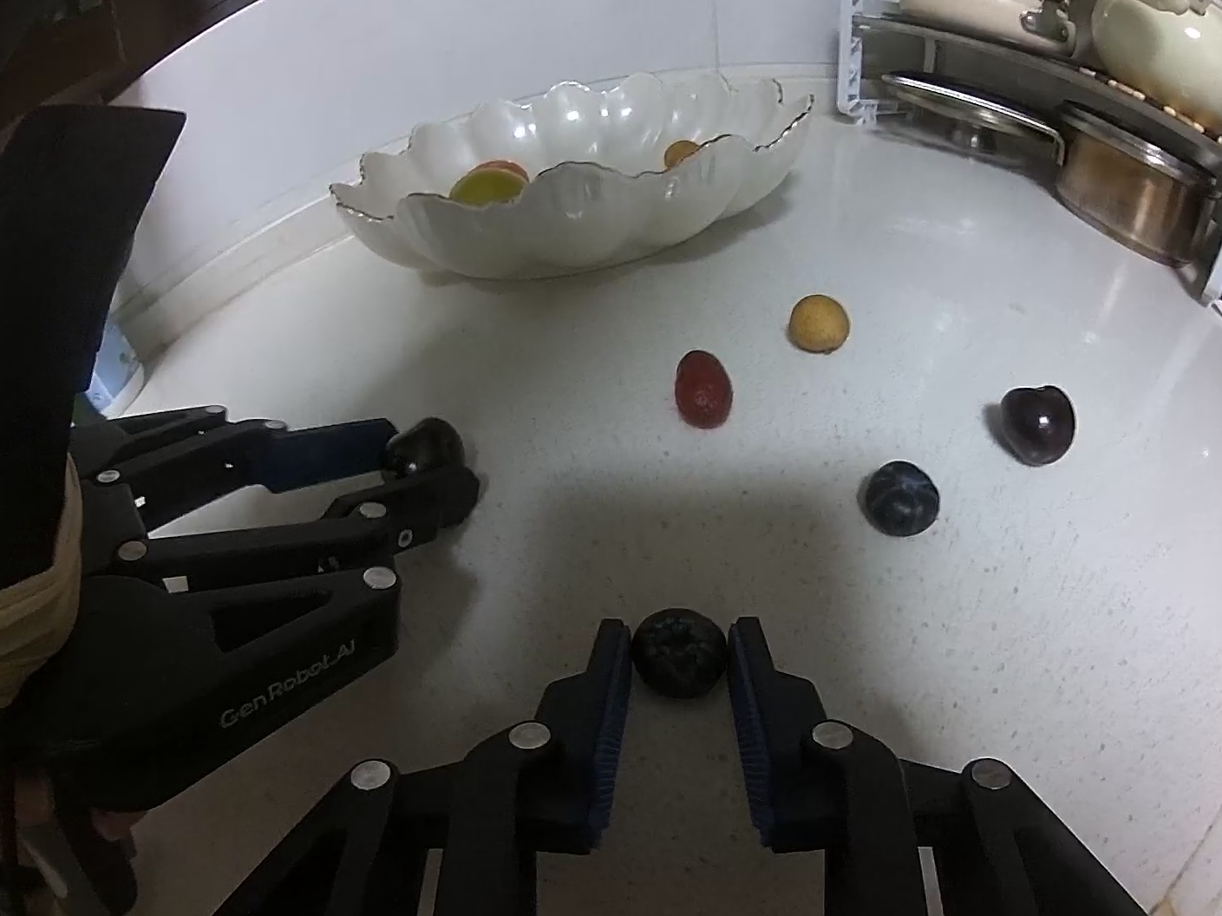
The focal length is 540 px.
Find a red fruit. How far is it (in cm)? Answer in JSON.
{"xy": [702, 380], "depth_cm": 17.2}
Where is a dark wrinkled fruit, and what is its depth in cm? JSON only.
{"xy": [677, 646], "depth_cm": 11.7}
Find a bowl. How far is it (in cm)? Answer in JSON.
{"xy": [600, 204], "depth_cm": 18.6}
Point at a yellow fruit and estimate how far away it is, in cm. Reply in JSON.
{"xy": [817, 325], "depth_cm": 18.8}
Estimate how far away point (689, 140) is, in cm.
32.7
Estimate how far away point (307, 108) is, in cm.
26.8
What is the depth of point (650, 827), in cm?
10.3
